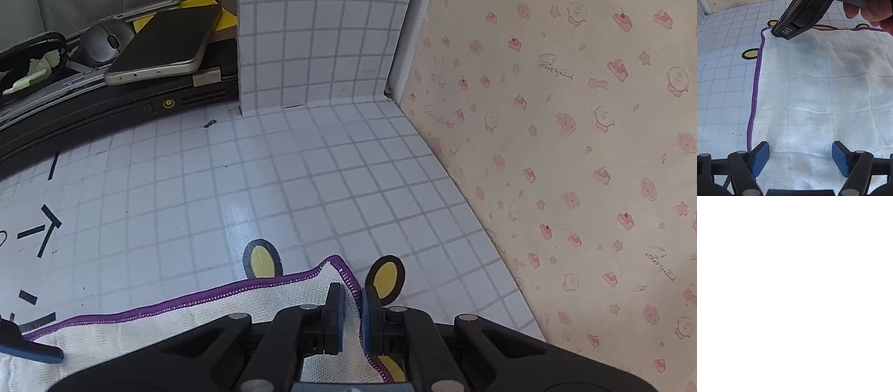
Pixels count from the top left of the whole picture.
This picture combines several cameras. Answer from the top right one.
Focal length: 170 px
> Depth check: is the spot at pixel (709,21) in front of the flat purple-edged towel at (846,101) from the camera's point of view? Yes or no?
no
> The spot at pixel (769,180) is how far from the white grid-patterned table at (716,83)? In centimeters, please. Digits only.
14.5
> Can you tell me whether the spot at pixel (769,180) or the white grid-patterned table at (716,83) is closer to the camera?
spot at pixel (769,180)
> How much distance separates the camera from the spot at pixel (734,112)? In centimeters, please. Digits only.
19.0
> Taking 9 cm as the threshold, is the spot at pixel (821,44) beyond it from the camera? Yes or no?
yes
